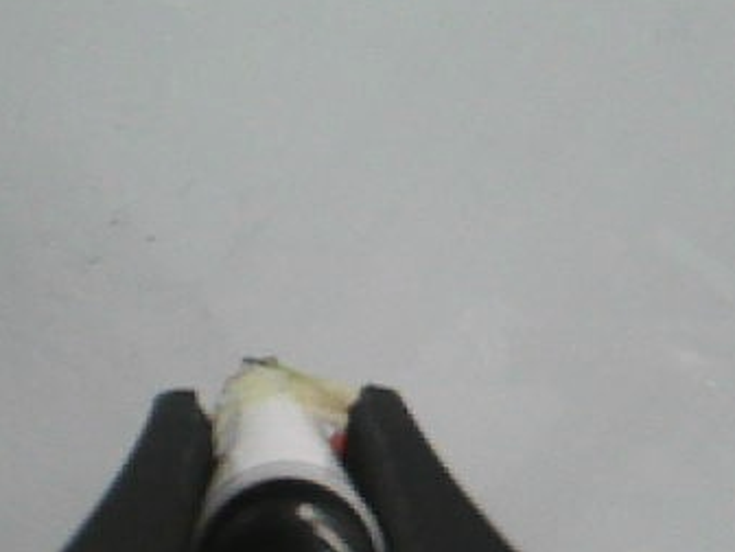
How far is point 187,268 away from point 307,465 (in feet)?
0.581

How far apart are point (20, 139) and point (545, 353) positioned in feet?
0.515

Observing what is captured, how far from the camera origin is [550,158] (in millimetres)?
214

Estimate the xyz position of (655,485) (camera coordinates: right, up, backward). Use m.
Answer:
(0.052, -0.038, -0.206)

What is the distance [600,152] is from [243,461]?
0.450ft

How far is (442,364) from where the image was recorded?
22.6 centimetres

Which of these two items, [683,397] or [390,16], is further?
[390,16]

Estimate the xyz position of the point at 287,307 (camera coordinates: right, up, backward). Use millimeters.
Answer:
(-18, -7, -245)

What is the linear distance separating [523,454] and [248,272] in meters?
0.075

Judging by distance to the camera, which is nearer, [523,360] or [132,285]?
[523,360]

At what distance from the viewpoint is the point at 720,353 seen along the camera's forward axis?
20.0 centimetres

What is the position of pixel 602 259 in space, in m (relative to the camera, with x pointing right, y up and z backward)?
(0.045, 0.003, -0.210)

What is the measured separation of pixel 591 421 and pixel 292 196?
82 mm

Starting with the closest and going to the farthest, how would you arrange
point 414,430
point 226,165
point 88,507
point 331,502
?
1. point 331,502
2. point 414,430
3. point 226,165
4. point 88,507

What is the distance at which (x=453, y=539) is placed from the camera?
8.5 cm

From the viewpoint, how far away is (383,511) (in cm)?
8.9

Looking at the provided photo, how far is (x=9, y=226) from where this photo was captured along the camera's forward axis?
28.8 centimetres

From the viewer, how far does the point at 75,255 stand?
0.276 meters

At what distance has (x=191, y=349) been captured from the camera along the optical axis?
25.8 cm

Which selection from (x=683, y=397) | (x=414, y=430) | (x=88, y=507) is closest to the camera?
(x=414, y=430)

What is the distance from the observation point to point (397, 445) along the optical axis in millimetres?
100

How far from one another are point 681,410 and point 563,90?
0.064m

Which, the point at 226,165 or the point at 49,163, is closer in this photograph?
the point at 226,165
